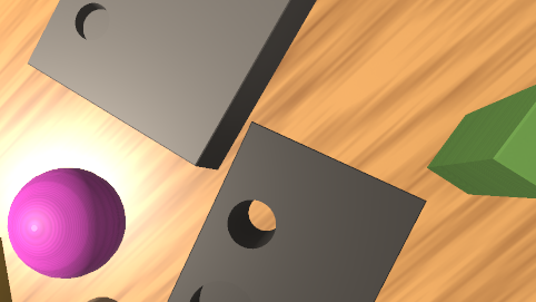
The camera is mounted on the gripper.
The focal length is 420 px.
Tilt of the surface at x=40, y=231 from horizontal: 8 deg
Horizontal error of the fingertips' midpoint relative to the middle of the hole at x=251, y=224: 45 mm
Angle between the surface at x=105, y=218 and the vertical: 23 deg
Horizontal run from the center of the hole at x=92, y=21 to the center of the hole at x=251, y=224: 117 mm
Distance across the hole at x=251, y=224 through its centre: 19 mm
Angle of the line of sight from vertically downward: 7 deg
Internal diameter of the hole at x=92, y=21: 17 mm
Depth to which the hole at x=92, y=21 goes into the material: 7 mm
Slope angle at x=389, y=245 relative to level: 0 deg
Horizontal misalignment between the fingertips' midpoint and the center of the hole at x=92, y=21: 158 mm
